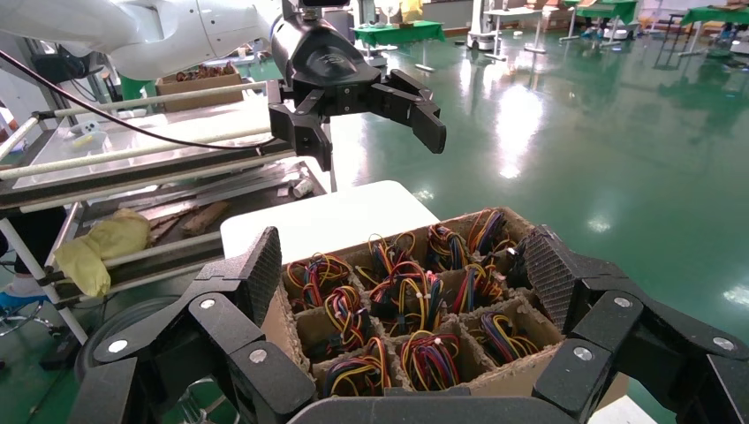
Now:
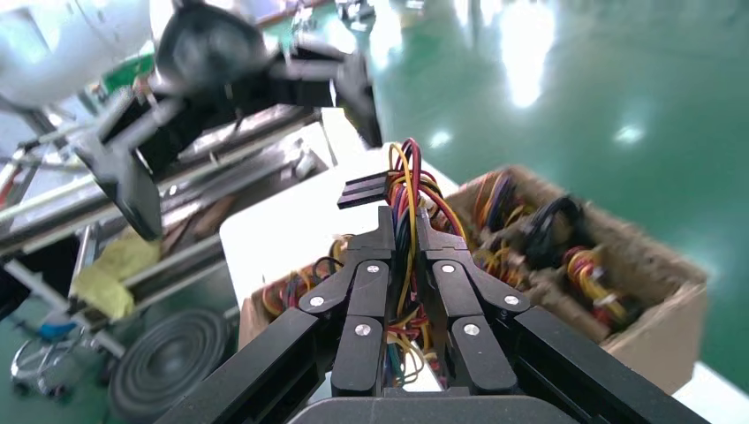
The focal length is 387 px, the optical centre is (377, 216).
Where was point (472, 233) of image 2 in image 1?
[466, 253]
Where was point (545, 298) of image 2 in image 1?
[519, 308]
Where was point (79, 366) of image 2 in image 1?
[22, 345]
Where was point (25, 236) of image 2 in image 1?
[24, 197]
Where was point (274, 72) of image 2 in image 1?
[375, 85]
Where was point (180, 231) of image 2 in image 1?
[169, 225]
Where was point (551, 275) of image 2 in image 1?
[526, 292]
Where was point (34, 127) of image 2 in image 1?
[49, 101]
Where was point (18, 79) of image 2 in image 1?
[131, 52]
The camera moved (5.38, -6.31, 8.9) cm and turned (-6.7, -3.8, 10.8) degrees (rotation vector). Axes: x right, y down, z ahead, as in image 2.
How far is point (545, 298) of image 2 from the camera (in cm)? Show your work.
Match in image 1: (519, 308)
Lens distortion: small
Corrected for the turn = (519, 308) rotated by (6.7, 3.8, -10.8) degrees = (557, 233)
Shift in y = 233 - 298 = -65 px
Pixels from centre = 233 - 216 = 17 px
Depth = (focal length · move down - pixels from centre · move ahead) / shift = (387 · (-6.31) - 17 · 8.9) / (-65) = (-2441.97 - 151.3) / (-65) = -2593.27 / (-65) = 39.9 cm
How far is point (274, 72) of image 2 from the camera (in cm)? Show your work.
Match in image 1: (375, 85)
Lens distortion: small
Corrected for the turn = (375, 85) rotated by (6.7, 3.8, -10.8) degrees = (371, 33)
Shift in x = 371 - 274 = 97 px
Pixels from centre = 371 - 377 = -6 px
Depth = (focal length · move right - pixels from centre · move ahead) / shift = (387 · 5.38 - (-6) · 8.9) / 97 = (2082.06 - (-53.4)) / 97 = 2135.46 / 97 = 22.0 cm
